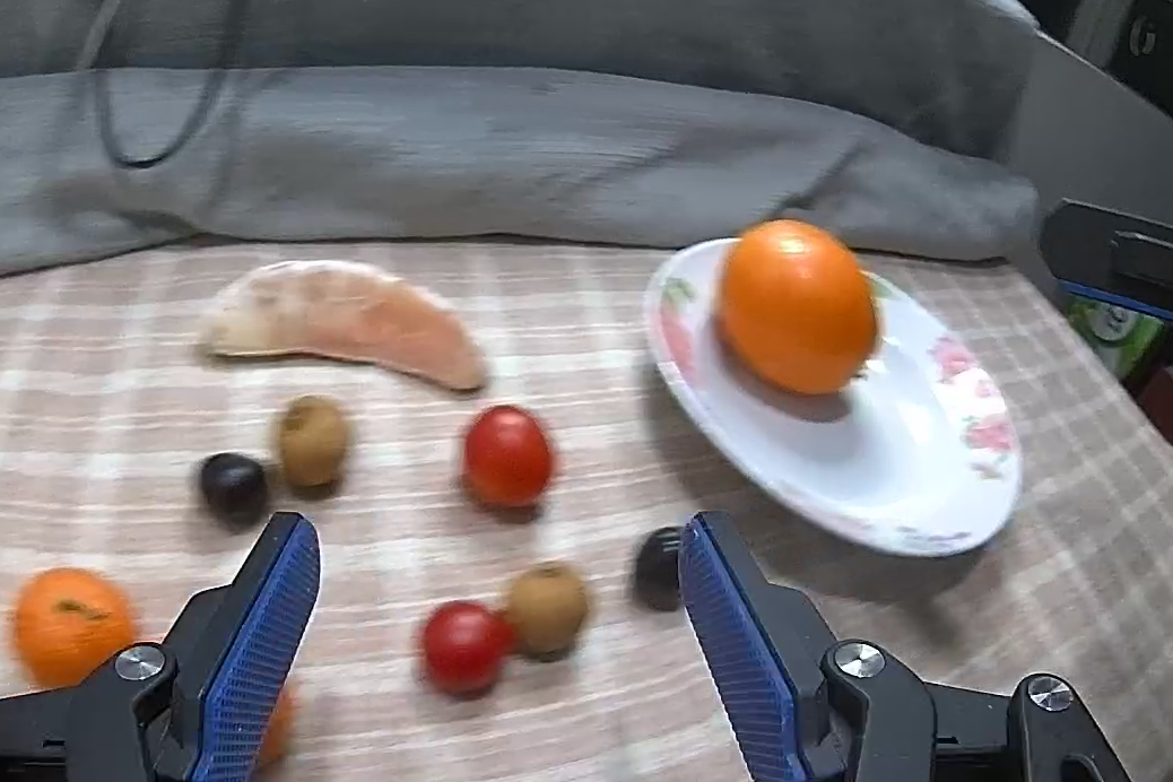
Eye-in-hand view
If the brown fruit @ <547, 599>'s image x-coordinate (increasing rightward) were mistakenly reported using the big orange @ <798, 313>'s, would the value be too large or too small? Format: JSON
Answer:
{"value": "too large"}
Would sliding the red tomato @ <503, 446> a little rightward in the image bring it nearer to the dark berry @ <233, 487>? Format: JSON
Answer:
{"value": "no"}
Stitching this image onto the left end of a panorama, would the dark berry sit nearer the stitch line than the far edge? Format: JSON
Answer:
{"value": "no"}
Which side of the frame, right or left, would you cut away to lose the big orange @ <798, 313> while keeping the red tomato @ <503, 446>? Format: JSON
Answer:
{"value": "right"}
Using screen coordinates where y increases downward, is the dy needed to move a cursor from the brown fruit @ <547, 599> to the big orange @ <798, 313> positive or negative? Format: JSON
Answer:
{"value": "negative"}
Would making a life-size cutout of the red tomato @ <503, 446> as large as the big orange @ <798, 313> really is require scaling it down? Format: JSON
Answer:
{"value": "no"}
